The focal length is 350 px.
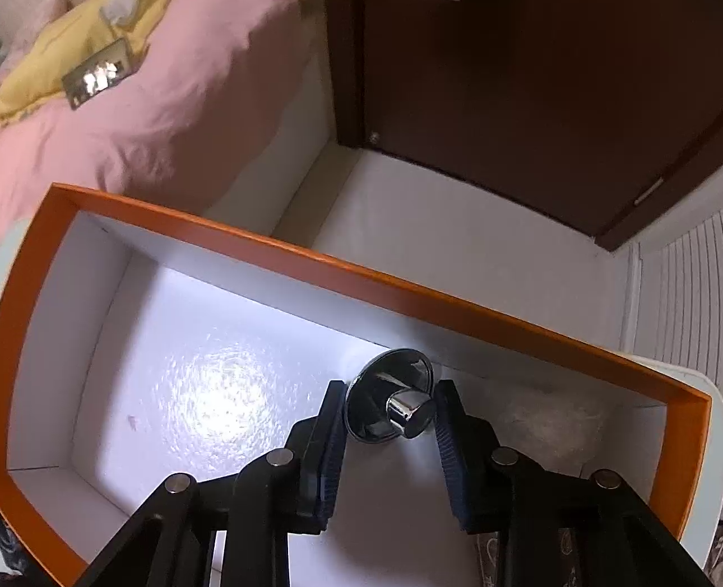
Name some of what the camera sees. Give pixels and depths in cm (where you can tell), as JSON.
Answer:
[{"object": "knob", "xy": [390, 409], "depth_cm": 10.7}, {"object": "orange box", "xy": [334, 264]}]

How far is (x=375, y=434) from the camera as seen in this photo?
4.58 inches

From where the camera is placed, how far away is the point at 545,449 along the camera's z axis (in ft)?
0.389

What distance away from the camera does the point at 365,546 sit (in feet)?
0.361

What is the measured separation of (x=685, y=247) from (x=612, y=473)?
74.7 cm

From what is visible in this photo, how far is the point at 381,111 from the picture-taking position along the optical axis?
0.727 metres

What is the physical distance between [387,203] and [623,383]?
79.6cm

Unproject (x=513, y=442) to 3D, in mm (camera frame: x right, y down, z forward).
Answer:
(61, 61, 121)

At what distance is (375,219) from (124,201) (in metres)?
0.761

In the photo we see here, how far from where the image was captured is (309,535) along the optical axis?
11.2 centimetres

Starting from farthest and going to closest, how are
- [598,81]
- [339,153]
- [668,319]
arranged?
[339,153]
[668,319]
[598,81]

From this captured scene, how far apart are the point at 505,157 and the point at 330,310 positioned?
74.0 cm

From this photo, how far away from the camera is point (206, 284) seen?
14.6 centimetres

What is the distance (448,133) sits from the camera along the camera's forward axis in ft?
2.327

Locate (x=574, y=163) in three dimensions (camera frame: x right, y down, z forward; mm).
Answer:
(451, -285, 601)

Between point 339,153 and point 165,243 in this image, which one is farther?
point 339,153

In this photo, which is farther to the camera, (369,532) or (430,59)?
(430,59)

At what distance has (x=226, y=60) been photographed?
1.223 ft
